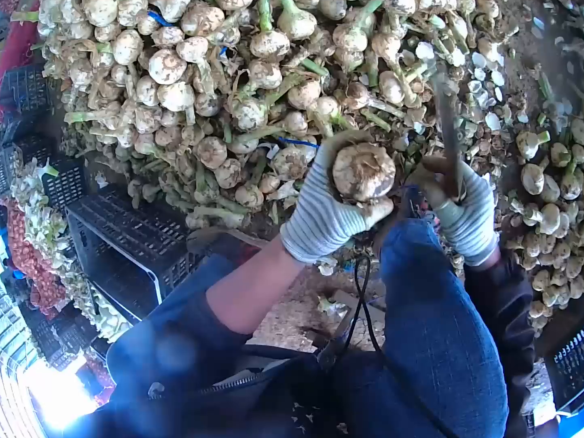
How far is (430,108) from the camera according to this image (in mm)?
375

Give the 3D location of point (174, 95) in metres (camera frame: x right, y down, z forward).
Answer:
(-0.161, -0.172, 0.287)

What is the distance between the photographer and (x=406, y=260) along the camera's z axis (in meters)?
0.33

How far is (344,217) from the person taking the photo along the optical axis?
22.6cm

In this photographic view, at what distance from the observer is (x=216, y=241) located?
55.5cm

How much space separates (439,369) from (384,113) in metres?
0.41

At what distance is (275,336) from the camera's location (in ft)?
2.63

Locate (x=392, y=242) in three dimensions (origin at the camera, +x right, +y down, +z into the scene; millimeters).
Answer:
(169, 39, 396)

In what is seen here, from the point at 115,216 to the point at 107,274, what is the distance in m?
0.28

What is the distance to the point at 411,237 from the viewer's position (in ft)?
1.19

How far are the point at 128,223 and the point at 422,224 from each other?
697 mm

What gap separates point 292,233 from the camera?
258 mm

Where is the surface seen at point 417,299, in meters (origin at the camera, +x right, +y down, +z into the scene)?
(0.152, 0.096, 0.262)

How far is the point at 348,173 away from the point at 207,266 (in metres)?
0.42

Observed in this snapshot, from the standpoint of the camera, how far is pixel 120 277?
27.43 inches

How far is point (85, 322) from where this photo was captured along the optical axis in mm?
1632
